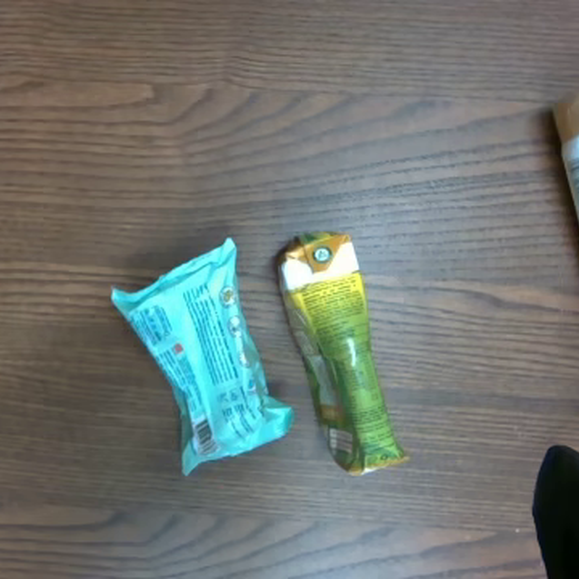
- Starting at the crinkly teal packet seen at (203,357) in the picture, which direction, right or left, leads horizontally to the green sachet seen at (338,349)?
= right
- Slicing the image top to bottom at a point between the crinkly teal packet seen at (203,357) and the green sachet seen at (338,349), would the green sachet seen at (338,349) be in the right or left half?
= right
